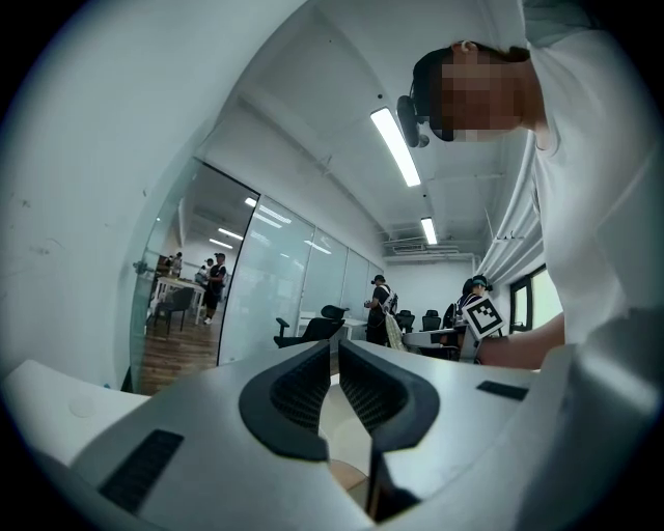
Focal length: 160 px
**Of the surface at (217, 195) and the surface at (331, 287), which sits deeper in the scene?**
the surface at (331, 287)

**Would you say the surface at (312, 173) or the surface at (252, 310) is farther from the camera?**
the surface at (312, 173)

**Is the gap between the camera and the surface at (260, 201) smaller than 1.2 m? (yes/no)**
no

**Say the depth of the surface at (453, 159).**
roughly 1.81 m

**Find the distance between the surface at (362, 132) and the camera.**
roughly 1.91 m

